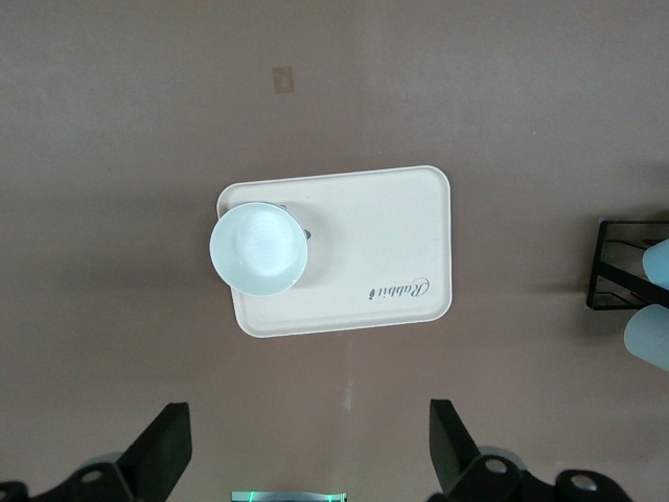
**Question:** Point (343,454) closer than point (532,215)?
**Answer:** no

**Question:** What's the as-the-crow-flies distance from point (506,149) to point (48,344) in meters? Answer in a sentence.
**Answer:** My estimate is 0.700 metres.

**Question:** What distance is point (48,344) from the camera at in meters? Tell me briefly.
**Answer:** 0.586 metres, roughly.

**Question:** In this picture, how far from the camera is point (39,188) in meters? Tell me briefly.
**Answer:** 0.525 metres or so.

